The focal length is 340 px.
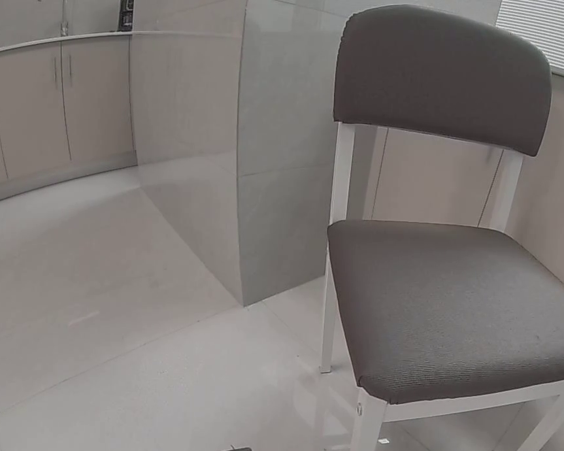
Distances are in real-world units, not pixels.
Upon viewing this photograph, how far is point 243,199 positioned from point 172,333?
1.356 ft

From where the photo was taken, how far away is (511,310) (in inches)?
13.53

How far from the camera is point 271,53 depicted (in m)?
0.766

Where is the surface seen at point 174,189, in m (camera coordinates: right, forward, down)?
(-0.408, 1.336, -0.137)

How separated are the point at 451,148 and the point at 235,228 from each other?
2.008ft

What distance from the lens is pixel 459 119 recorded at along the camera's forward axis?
0.507 m

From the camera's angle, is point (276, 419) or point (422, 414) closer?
point (422, 414)

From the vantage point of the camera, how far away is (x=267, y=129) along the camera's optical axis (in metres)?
0.847

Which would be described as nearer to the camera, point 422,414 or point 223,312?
point 422,414

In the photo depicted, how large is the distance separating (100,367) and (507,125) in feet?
3.490

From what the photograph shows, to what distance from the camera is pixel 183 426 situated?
2.227ft

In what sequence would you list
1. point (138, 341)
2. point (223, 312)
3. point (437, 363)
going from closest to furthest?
point (437, 363) < point (138, 341) < point (223, 312)

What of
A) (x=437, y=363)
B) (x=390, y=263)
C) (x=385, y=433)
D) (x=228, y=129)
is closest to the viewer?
(x=437, y=363)

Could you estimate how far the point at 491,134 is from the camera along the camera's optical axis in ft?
1.681

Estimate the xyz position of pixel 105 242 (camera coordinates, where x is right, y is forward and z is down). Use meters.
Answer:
(-0.717, 1.386, 0.048)

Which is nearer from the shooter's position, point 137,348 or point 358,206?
point 137,348

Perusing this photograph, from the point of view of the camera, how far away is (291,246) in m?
1.051

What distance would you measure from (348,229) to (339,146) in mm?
143

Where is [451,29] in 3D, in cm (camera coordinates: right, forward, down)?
(23.8, 46.1, -32.1)

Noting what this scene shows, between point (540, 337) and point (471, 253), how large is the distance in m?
0.203

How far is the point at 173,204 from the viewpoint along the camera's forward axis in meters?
1.385

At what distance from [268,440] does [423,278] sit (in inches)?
19.66

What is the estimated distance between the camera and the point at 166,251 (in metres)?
1.323
